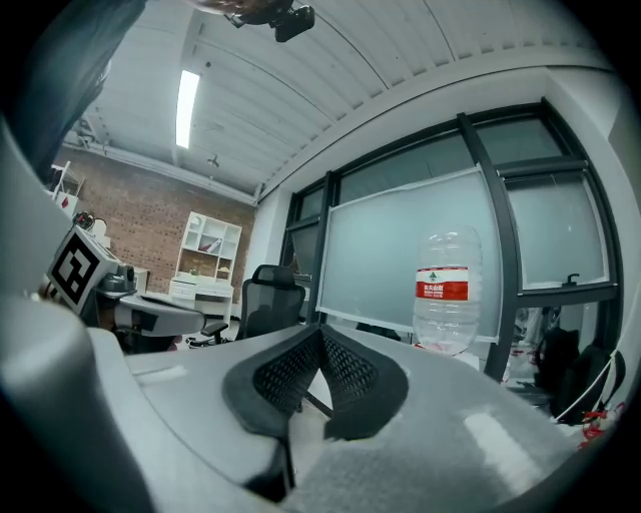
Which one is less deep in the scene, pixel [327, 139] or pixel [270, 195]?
pixel [327, 139]
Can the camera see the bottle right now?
yes
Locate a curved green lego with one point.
not in the image
